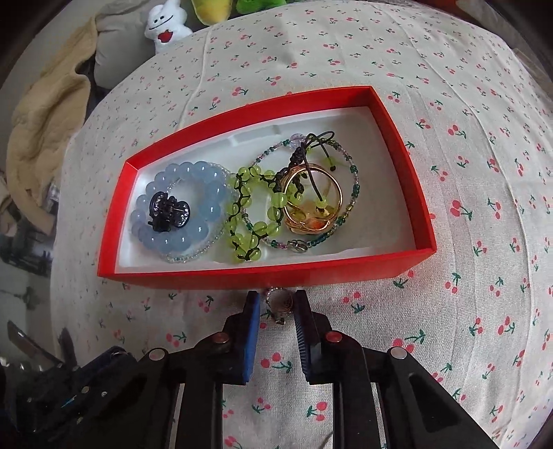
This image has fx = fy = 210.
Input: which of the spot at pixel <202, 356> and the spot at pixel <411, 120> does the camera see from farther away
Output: the spot at pixel <411, 120>
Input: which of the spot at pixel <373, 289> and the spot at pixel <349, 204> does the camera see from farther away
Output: the spot at pixel <373, 289>
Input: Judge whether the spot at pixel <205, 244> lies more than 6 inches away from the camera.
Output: no
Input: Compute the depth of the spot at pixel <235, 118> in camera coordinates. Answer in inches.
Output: approx. 4.3 inches
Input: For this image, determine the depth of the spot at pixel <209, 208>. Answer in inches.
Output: approx. 4.1 inches
